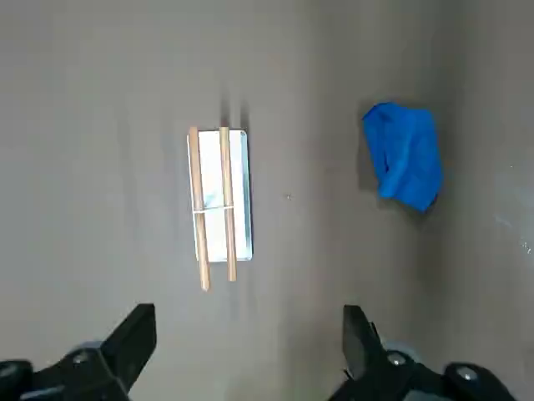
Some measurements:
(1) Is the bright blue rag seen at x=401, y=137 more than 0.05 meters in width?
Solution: Yes
